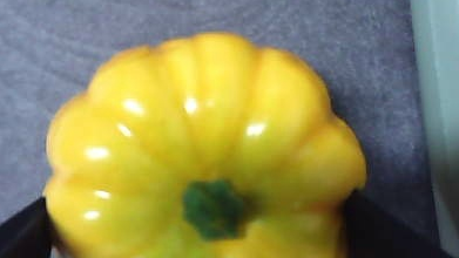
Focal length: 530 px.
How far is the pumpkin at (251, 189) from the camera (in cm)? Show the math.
True span ~ 6.9 cm
Opposite edges: (51, 218), (365, 174)
Span in the image = sqrt((365 - 51)**2 + (218 - 174)**2) = 317 px
Distance from the camera = focal length * true span / span in the image = 530 * 6.9 / 317 = 11.5 cm
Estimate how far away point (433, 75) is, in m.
0.13
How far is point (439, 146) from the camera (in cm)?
13.3
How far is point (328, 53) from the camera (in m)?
0.16
